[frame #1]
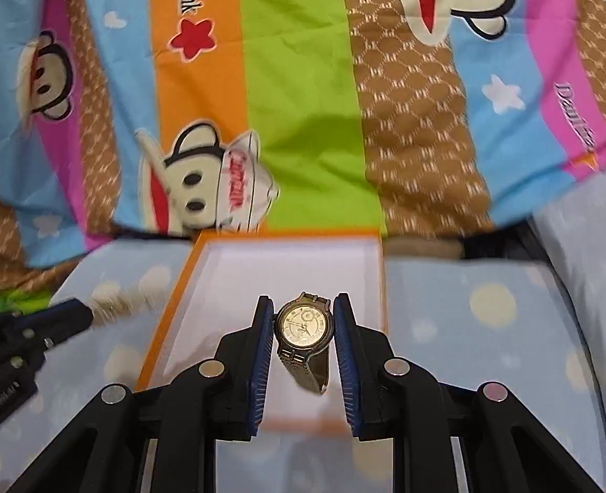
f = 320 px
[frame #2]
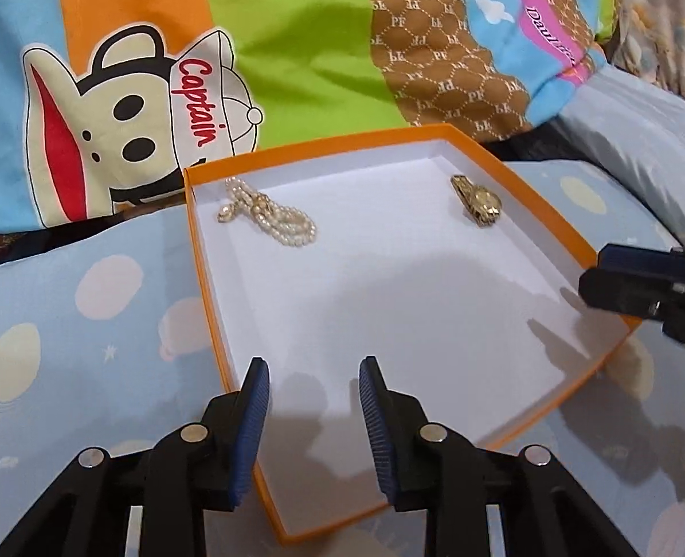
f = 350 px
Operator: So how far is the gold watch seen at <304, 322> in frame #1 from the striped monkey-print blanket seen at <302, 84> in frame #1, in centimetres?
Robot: Around 35.0 centimeters, point to point.
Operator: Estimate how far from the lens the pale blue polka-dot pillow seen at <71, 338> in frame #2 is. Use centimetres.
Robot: It's 14.9 centimeters away.
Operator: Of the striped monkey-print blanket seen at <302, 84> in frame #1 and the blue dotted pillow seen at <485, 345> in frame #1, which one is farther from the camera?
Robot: The striped monkey-print blanket.
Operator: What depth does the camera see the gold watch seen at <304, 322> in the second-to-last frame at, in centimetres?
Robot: Roughly 11.5 centimeters.
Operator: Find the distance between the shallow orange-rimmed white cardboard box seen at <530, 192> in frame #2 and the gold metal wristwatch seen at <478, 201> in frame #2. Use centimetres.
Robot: The distance is about 3.8 centimeters.
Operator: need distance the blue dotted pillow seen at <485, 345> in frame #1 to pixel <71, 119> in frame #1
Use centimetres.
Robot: approx 73.2 centimeters
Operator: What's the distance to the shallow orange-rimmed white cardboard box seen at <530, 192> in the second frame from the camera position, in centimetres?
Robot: About 20.8 centimeters.
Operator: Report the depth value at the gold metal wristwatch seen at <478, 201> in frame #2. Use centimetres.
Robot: The camera is 21.9 centimeters from the gold metal wristwatch seen at <478, 201> in frame #2.
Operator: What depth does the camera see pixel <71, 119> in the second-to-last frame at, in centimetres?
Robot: That's 47.7 centimeters.
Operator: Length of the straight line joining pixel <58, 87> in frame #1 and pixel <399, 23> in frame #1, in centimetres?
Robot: About 61.3 centimeters, straight-line.
